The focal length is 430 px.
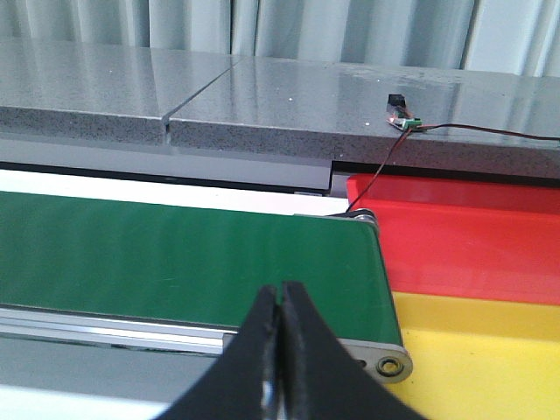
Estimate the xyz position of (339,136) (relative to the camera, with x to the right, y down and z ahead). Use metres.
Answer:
(0.080, -0.081, 0.554)

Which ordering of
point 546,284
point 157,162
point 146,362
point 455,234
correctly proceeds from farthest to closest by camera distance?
point 157,162
point 455,234
point 546,284
point 146,362

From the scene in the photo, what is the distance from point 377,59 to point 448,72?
0.687 ft

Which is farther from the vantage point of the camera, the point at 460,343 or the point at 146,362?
the point at 460,343

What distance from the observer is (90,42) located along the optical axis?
1.188m

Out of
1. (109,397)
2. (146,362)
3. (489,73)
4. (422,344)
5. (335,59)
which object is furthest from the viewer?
(335,59)

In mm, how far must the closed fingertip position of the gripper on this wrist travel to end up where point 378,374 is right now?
174

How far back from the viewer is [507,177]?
0.571 m

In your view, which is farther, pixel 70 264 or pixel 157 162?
pixel 157 162

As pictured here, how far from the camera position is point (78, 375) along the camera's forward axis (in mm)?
313

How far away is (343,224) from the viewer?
385mm

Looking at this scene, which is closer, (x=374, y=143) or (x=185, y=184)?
(x=374, y=143)

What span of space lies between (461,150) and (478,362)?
0.291m

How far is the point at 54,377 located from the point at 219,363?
29.4cm

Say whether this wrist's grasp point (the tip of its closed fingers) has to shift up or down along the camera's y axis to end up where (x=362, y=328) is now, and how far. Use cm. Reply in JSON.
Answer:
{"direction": "down", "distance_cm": 4.8}

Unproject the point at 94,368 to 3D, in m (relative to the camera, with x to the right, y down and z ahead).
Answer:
(-0.134, 0.124, 0.320)

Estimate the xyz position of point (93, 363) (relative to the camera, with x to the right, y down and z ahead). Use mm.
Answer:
(-137, 122, 324)

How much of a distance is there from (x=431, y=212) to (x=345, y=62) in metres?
0.621

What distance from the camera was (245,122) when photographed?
579mm

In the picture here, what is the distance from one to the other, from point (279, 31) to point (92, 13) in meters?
0.504

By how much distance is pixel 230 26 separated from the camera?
3.723 ft

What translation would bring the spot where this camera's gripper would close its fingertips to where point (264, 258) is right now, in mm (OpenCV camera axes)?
(-12, 13, 216)

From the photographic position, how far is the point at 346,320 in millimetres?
276

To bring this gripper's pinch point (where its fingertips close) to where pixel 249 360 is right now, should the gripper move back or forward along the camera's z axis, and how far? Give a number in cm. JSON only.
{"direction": "back", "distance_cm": 3.9}

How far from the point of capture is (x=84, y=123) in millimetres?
582

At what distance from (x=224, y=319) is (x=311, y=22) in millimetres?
1021

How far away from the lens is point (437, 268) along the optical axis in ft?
1.495
